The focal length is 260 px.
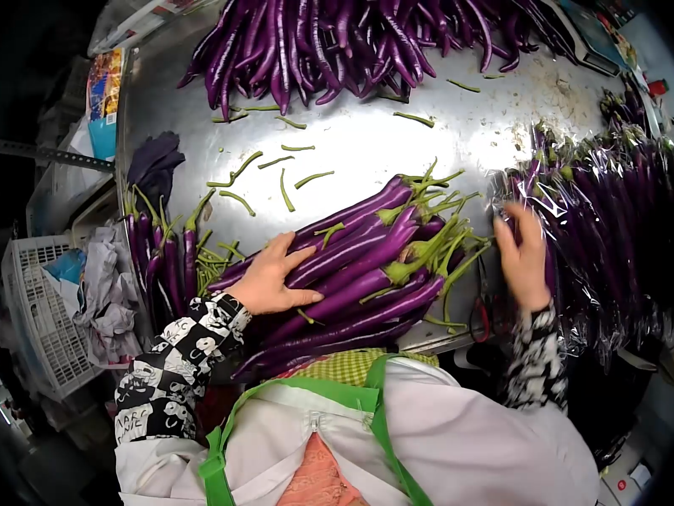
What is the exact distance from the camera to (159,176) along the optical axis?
466mm

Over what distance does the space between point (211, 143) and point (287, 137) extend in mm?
176

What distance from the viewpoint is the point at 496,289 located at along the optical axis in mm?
452

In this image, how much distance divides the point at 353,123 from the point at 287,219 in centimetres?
22.8

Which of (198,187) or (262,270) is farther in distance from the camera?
(198,187)

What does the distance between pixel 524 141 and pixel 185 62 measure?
2.803 feet

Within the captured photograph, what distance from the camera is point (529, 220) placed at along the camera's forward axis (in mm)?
286

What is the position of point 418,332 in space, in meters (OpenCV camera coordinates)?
(0.164, 0.159, 0.485)

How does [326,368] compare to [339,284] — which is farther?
[339,284]

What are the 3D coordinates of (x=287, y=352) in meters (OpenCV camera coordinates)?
(-0.079, 0.162, 0.394)

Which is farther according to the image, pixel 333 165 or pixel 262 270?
pixel 333 165

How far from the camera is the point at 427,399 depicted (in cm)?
18.8

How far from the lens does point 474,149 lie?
0.445 m

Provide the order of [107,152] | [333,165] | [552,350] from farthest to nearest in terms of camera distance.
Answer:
[107,152]
[333,165]
[552,350]

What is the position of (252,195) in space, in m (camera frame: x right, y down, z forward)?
(-0.166, -0.113, 0.480)

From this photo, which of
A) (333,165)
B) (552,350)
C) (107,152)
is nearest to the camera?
(552,350)

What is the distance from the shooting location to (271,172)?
0.474m

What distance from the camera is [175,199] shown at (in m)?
0.501

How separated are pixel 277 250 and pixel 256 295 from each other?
0.097 m

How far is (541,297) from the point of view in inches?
10.65

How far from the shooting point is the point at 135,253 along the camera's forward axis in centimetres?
49.7

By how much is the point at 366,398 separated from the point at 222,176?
0.479 m

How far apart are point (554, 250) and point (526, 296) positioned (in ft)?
0.570
